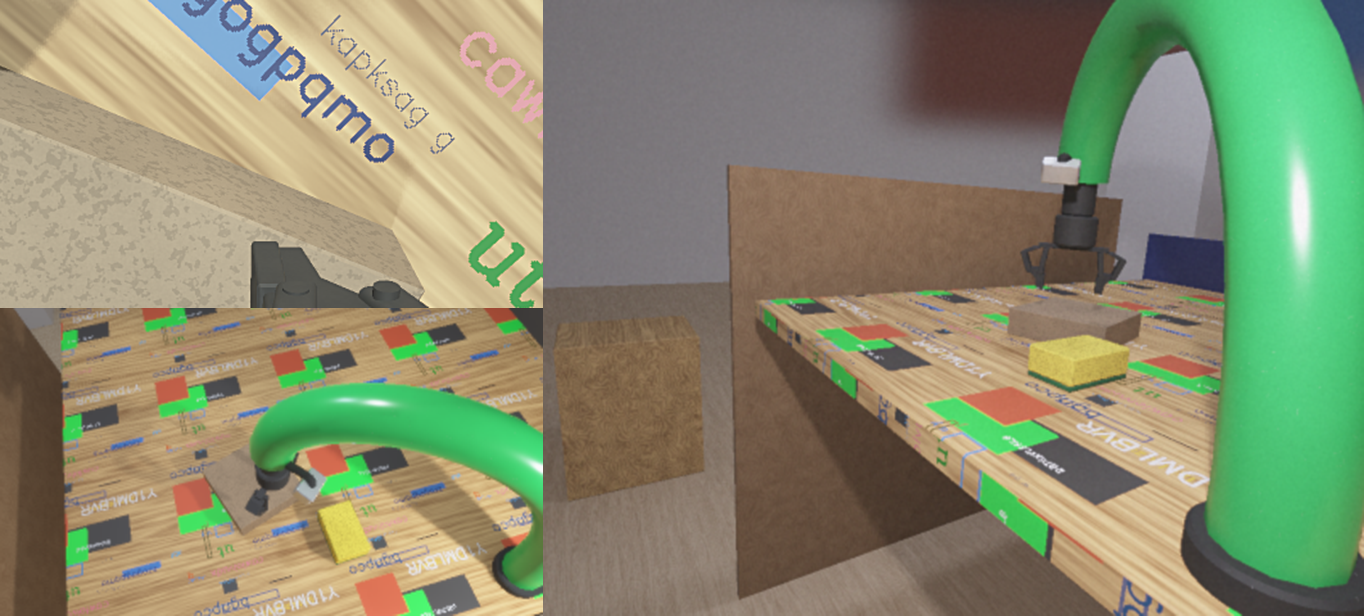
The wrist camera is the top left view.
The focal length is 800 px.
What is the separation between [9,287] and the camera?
193 millimetres

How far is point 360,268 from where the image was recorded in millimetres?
200

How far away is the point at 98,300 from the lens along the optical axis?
19.7 cm

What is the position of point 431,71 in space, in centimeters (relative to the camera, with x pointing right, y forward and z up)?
(4.4, 22.6, 2.3)

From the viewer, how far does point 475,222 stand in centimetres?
24.2

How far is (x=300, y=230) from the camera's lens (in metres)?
0.20

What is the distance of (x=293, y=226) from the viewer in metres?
0.20

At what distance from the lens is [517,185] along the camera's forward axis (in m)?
0.24

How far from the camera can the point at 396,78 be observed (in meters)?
0.23

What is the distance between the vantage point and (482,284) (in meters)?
0.25
